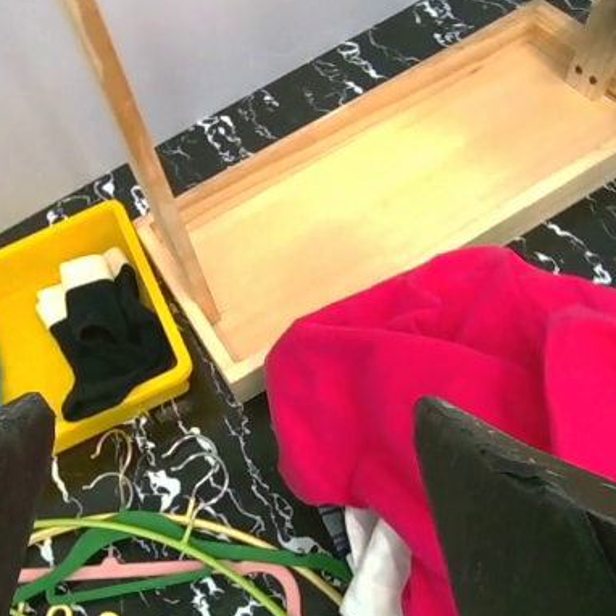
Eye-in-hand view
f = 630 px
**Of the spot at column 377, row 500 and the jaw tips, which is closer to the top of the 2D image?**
The jaw tips are nearer the top of the 2D image than the spot at column 377, row 500.

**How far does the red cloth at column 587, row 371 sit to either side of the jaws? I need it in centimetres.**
18.2 centimetres to the right.

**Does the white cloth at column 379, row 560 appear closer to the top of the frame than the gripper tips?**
No.

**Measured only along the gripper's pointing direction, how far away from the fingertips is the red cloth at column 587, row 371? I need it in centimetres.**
Estimated 11.7 centimetres.

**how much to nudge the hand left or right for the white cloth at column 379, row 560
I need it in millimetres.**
It comes to 88 millimetres to the right.

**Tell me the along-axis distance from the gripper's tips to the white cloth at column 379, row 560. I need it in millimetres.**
Roughly 68 millimetres.

